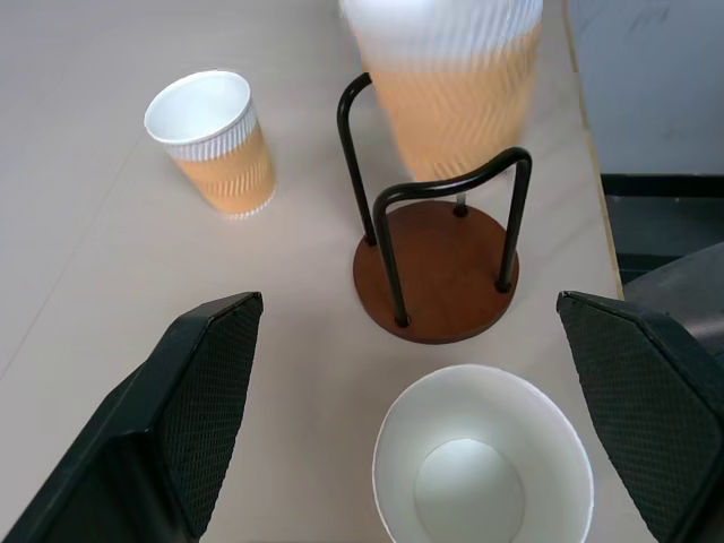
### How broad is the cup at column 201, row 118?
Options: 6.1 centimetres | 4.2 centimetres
6.1 centimetres

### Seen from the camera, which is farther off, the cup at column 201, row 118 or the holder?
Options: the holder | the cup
the cup

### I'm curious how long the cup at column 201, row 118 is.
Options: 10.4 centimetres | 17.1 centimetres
10.4 centimetres

